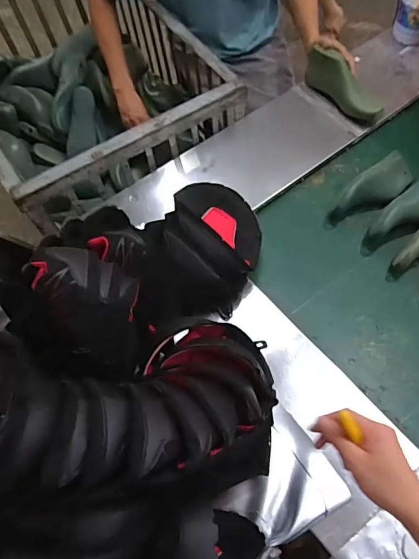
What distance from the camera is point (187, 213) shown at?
2.646 ft

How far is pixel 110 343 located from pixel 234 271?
0.325m

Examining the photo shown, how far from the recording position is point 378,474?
356 millimetres

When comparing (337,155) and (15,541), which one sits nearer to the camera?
(15,541)

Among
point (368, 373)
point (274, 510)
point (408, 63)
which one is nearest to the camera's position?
point (274, 510)

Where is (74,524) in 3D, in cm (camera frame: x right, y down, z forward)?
(-14.9, 27.1, 43.3)

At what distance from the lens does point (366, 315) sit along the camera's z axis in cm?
83.7

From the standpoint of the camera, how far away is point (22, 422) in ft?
1.462

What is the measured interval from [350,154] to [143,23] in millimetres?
804

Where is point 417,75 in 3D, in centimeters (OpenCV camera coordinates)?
(56.7, -54.7, 111.9)

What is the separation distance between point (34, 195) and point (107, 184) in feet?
1.533

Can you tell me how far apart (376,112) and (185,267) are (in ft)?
2.200

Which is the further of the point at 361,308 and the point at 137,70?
the point at 137,70

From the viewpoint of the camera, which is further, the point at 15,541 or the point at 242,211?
the point at 242,211

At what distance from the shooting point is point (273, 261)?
95.6 cm

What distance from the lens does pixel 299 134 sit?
3.563 feet

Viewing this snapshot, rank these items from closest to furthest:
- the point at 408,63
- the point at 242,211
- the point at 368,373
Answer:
the point at 368,373 < the point at 242,211 < the point at 408,63

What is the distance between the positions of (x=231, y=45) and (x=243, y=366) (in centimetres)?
102.5

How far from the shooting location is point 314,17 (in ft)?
3.855

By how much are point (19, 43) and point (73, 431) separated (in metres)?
1.400

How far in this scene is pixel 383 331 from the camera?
815 mm

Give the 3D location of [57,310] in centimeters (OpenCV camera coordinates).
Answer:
(-20.0, 4.5, 56.2)

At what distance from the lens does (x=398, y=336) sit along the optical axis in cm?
80.2
